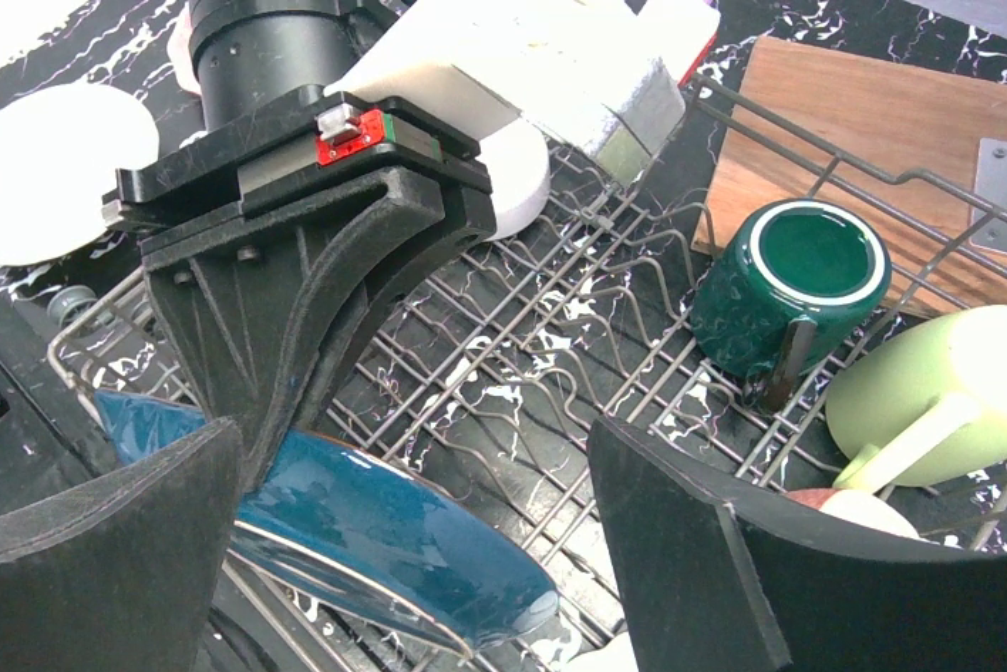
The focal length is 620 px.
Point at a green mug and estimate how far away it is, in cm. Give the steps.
Position in the image: (794, 285)
Endpoints: (730, 242), (839, 343)
Apparent span = √((839 - 730)² + (343 - 242)²) = 149 px
Physical span ≈ 8.2 cm
Distance from the camera = focal length · physical span / apparent span = 620 · 8.2 / 149 = 34.1 cm
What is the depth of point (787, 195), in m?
0.45
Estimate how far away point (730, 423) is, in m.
0.40
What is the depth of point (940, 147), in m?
0.45
